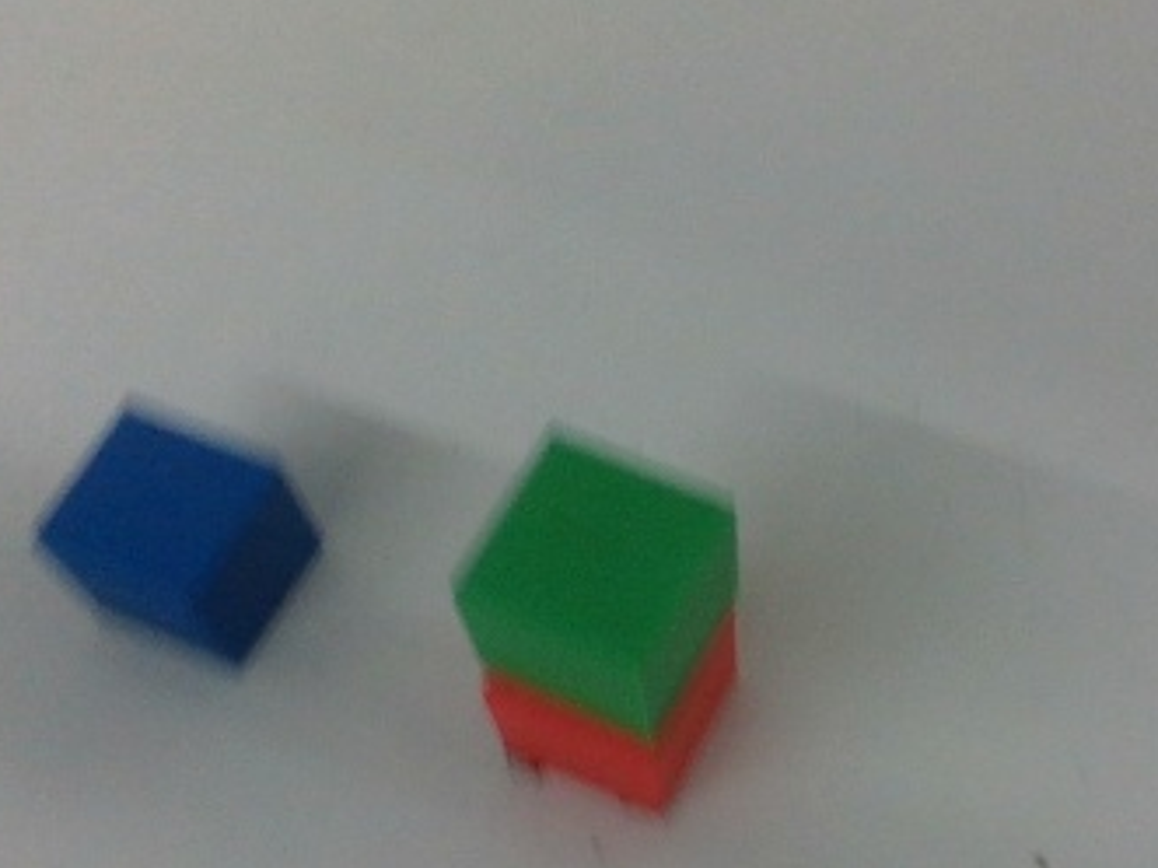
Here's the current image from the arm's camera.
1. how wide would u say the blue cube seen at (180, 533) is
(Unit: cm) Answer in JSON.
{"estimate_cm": 6.5}
